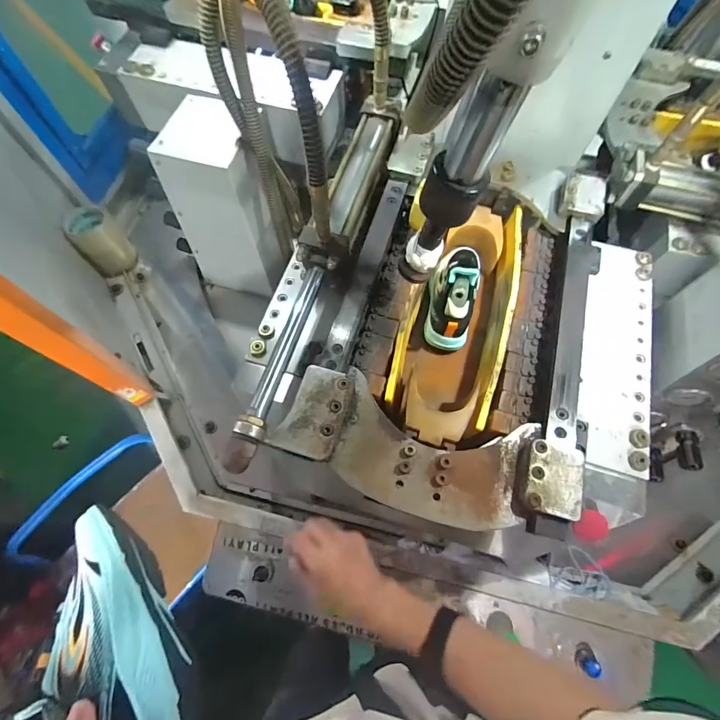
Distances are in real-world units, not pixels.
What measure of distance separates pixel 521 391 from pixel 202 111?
0.64 m

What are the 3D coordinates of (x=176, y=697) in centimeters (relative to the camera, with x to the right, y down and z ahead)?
(-13.2, 24.3, 27.7)

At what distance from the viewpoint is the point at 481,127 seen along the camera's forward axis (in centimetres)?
31.2

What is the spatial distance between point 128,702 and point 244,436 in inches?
9.00

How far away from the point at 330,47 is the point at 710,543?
3.529ft

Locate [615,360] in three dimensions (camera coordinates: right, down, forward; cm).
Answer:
(37.8, 0.0, 56.9)

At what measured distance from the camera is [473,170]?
346 mm

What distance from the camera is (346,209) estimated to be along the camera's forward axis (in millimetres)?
563

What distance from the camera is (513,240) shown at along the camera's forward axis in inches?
25.62

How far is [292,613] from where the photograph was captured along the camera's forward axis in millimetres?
567

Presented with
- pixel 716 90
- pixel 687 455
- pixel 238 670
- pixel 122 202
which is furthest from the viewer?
pixel 122 202

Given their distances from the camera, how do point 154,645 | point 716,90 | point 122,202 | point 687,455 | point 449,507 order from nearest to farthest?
point 154,645 < point 449,507 < point 716,90 < point 687,455 < point 122,202

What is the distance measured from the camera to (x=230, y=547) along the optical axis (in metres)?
0.59

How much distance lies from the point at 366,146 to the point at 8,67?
1.980 feet

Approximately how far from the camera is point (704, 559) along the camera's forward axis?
2.279 feet

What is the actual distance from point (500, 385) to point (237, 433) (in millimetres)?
348

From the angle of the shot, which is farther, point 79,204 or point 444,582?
point 79,204

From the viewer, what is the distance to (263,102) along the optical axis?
631mm

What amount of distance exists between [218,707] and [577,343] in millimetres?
947

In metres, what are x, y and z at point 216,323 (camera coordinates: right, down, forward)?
(-0.308, -0.079, 0.827)

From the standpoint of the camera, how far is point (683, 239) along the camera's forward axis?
2.102 feet

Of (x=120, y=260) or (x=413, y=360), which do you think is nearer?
(x=413, y=360)
